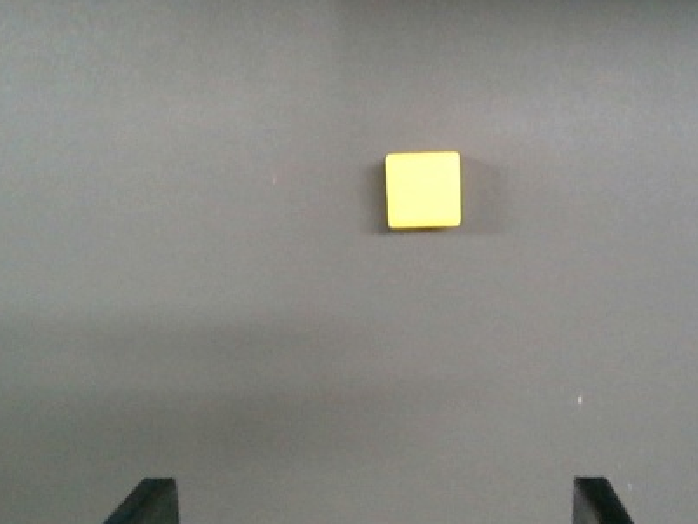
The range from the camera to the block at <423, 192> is 46cm.
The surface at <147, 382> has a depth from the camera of 56cm.
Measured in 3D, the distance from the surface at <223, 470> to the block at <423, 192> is 29cm.
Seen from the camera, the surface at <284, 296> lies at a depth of 53cm.
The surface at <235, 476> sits 56cm from the camera.
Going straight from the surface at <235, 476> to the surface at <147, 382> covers 11cm.
